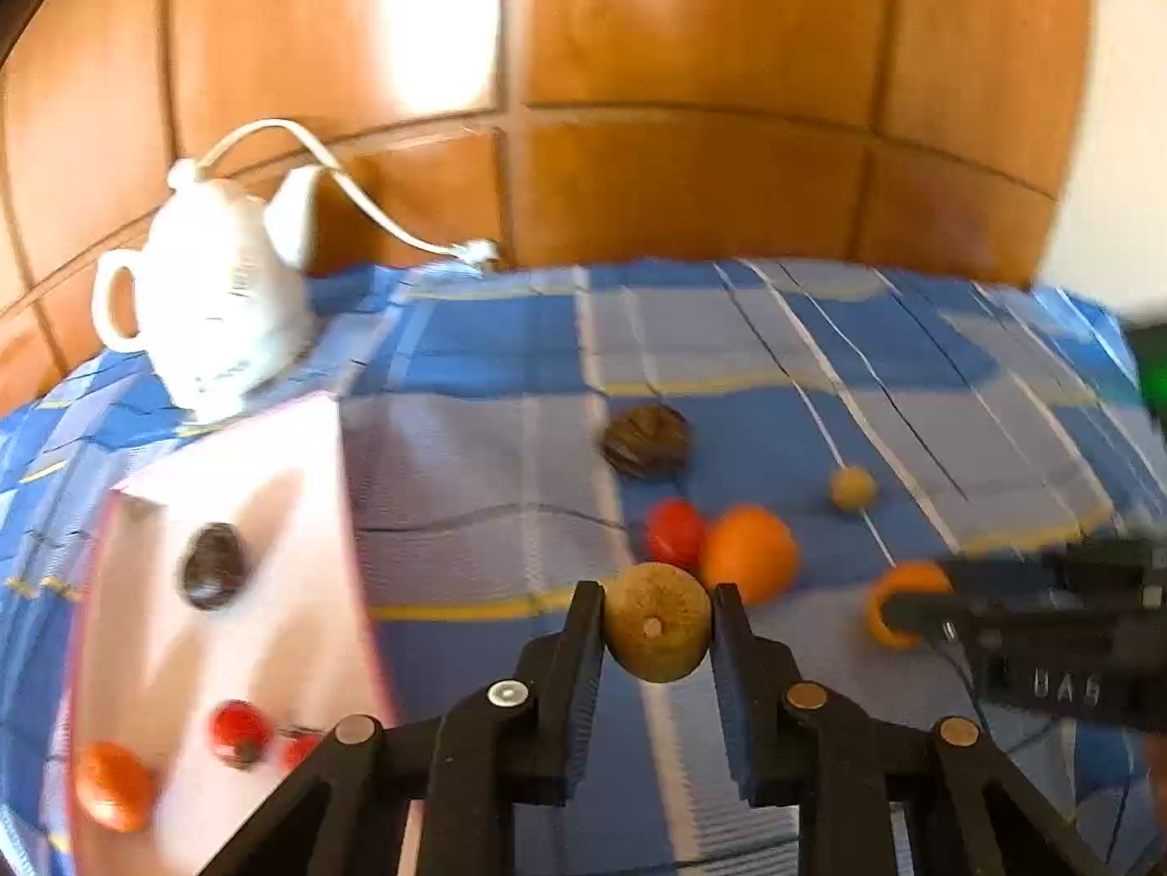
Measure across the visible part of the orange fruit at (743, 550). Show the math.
Real size ≈ 4.0 cm
Edge pixels: (707, 534), (795, 574)
Size in the image = √((795 - 707)² + (574 - 534)²) = 97 px
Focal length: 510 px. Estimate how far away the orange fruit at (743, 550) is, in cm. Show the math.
Distance = focal length × real size / size in the image = 510 × 4.0 / 97 = 21.0 cm
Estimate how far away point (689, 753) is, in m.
0.16
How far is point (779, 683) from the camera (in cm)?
8.0
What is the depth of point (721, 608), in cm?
10.4
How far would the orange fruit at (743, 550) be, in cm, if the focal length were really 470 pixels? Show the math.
Distance = focal length × real size / size in the image = 470 × 4.0 / 97 = 19.4 cm
